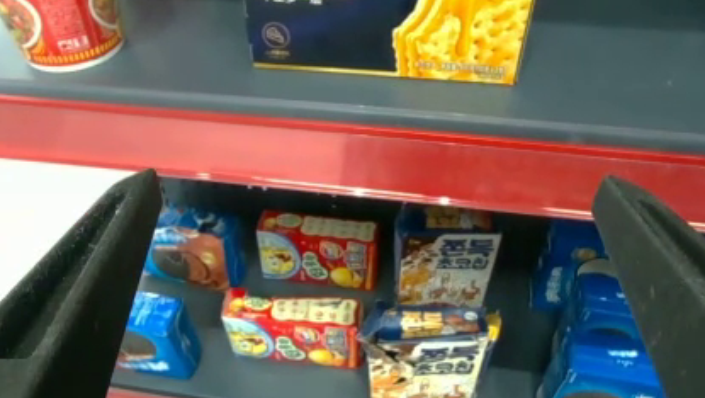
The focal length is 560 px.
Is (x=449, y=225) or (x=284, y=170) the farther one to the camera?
(x=449, y=225)

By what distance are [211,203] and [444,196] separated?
19.79 inches

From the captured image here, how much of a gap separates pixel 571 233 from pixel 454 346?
23.0 cm

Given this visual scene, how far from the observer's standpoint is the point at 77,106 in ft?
1.197

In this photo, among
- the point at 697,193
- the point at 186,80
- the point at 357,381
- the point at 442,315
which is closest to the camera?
the point at 697,193

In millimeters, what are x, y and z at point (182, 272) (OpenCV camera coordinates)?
(-233, 102, 743)

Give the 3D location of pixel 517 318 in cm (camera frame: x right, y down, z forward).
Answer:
(21.0, 15.4, 70.7)

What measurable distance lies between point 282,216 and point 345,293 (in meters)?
0.133

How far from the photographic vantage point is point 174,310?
624 millimetres

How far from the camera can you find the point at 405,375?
1.807 ft

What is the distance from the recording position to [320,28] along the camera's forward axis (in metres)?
0.340

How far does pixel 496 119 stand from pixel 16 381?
0.284 m

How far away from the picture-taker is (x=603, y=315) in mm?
564

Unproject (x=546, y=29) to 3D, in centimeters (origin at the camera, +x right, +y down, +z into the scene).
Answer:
(13.3, -11.6, 39.1)

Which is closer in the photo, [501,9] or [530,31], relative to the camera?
[501,9]

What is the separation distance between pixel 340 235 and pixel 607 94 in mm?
418

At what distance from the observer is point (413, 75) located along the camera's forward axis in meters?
0.348

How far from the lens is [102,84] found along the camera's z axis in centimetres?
36.5

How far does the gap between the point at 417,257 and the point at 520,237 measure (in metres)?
0.211

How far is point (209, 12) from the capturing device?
1.403 feet

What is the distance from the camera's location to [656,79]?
0.344 metres

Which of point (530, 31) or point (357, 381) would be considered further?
point (357, 381)

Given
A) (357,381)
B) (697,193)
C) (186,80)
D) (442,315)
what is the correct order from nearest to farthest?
(697,193), (186,80), (442,315), (357,381)
